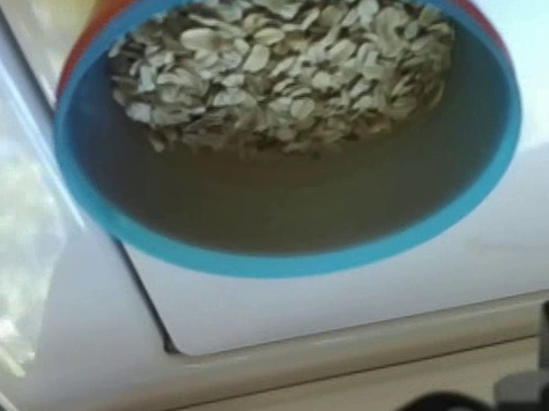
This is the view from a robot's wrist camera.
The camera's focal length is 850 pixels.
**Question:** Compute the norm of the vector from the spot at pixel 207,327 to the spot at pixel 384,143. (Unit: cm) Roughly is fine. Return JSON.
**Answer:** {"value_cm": 18}

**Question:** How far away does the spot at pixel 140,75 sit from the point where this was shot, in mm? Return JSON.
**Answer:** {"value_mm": 230}

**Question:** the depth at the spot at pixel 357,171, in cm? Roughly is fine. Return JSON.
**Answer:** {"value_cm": 25}

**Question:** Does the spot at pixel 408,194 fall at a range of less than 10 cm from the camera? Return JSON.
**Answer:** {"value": false}

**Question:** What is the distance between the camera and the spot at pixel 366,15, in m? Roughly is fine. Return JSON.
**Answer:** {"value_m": 0.21}

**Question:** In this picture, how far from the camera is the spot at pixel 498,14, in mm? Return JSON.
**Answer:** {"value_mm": 267}

